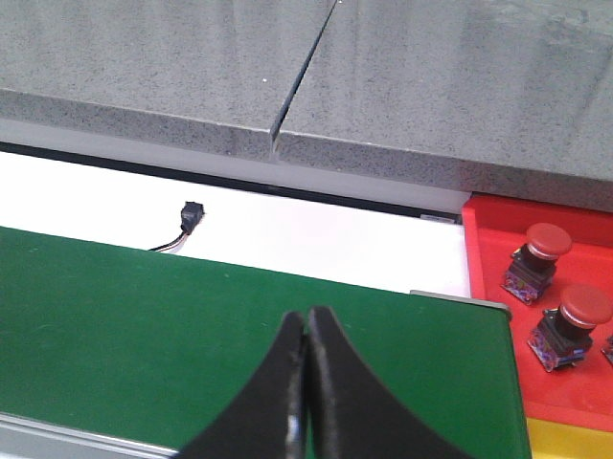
Q: Need to align with the red tray at pixel column 569, row 396: what's my horizontal and vertical correction in cm? Leave out the unit. Positive means right and up.
A: (+21.2, -20.1)
Q: How far is the red button at pixel column 548, row 238 displaced sideways from the gripper fingers in cm? Leave out the unit. Use signs: + is right.
A: +20.9
Q: How far are the gripper fingertips from the small black plug at pixel column 192, row 212 in cm? Leave out the unit.
A: 41.9
Q: Would the gripper still be short of the red button at pixel column 548, row 238 after advancing 54 centimeters in the direction it points? Yes or no?
A: No.
Q: Advance the TCP 10 centimeters along its approach direction: would it remain short of the red tray at pixel column 569, row 396? Yes or no?
A: Yes.
